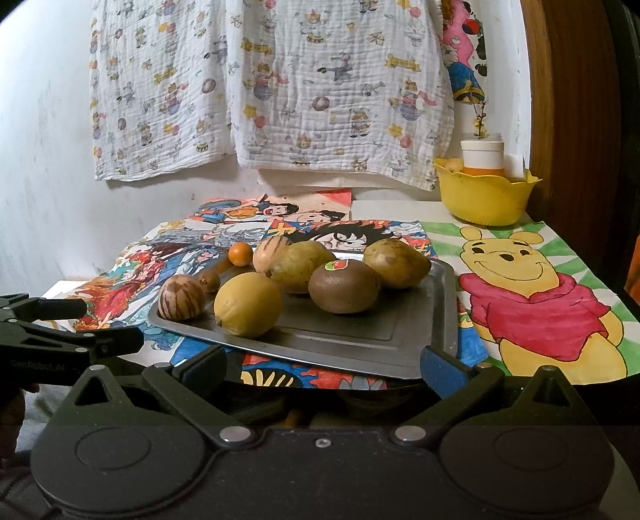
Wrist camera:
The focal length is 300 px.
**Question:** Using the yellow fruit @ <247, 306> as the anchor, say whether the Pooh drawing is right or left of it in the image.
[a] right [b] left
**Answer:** [a]

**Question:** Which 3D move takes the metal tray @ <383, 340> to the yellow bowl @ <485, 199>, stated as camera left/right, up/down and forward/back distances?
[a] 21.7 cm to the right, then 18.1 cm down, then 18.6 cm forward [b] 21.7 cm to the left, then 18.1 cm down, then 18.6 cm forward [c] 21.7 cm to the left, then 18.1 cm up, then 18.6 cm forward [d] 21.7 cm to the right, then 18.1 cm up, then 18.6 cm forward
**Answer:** [d]

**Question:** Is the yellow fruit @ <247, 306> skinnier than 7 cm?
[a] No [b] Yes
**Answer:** [b]

